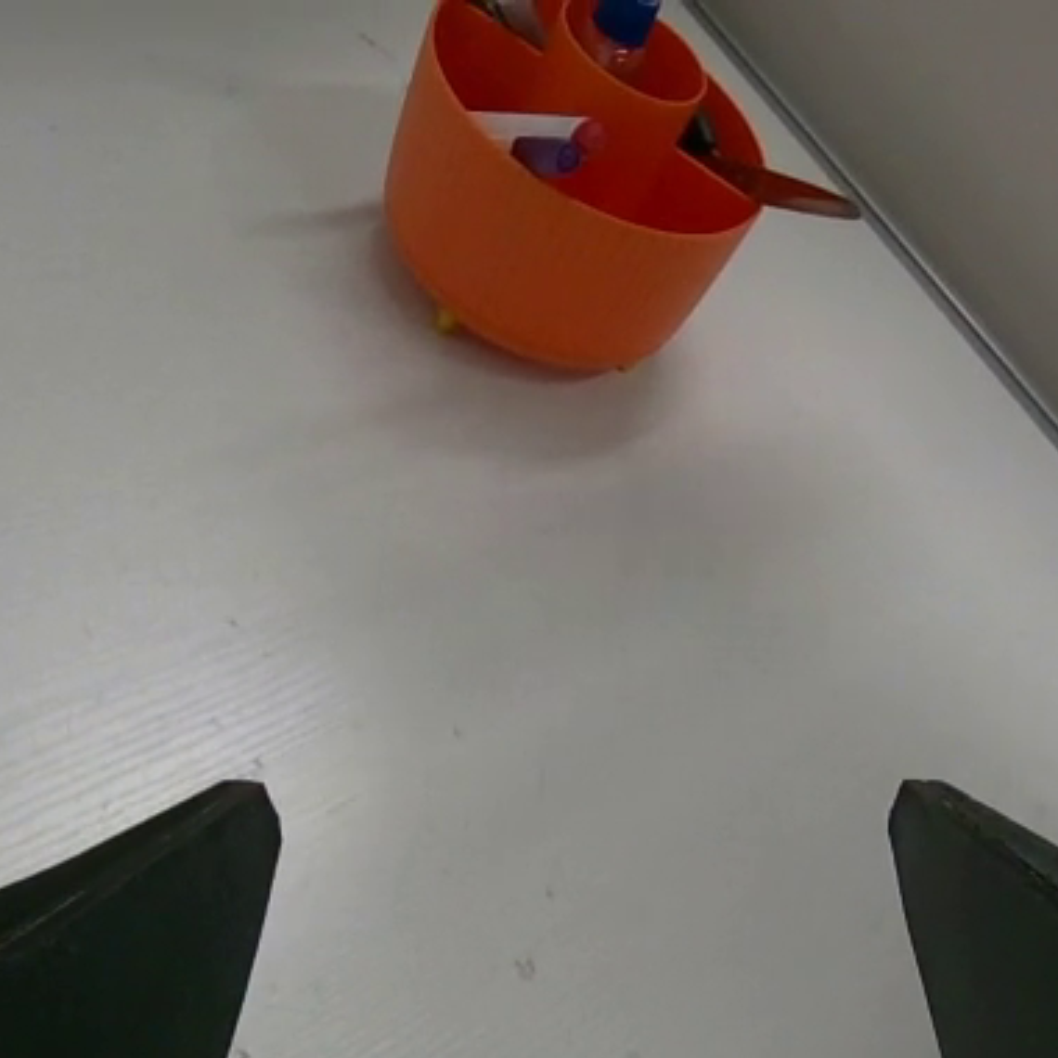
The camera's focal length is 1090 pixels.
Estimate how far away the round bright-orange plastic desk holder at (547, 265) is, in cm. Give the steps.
Real size: about 14.0 cm
Opposite edges: (398, 128), (743, 239)
Apparent size = sqrt((743 - 398)^2 + (239 - 128)^2) = 362 px
Distance = focal length * real size / apparent size = 1090 * 14.0 / 362 = 42.2 cm
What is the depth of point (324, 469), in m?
0.404
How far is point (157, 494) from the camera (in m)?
0.368
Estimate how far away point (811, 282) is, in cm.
61.2
